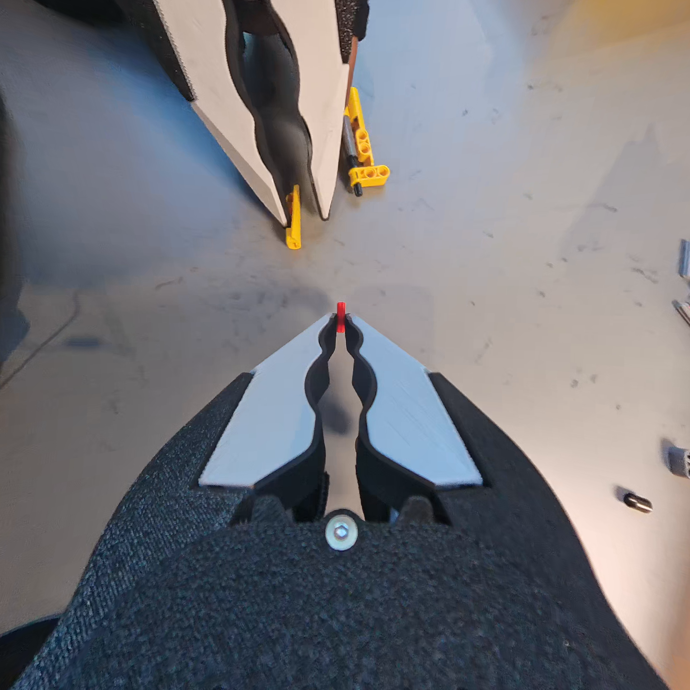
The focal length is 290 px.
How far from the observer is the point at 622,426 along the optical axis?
164 mm

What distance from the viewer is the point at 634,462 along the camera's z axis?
0.528ft

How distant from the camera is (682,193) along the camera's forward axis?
0.19m

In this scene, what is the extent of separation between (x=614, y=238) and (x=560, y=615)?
22.2 cm

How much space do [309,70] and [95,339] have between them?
170mm

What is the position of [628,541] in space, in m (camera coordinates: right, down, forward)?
(0.151, 0.105, 0.154)

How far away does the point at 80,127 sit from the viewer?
0.579 feet

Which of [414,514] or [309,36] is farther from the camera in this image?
[309,36]

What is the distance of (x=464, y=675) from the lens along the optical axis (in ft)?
0.12

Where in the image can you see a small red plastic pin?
(340,322)

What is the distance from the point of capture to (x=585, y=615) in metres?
0.04

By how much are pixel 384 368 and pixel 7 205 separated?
0.779ft

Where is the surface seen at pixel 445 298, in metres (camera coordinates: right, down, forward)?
(0.059, -0.027, 0.171)

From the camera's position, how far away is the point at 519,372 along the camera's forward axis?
0.545 ft

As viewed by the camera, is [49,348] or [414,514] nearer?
[414,514]

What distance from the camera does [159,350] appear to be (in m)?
0.16

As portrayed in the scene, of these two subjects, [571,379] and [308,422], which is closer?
[308,422]

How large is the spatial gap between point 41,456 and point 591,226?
33.9cm
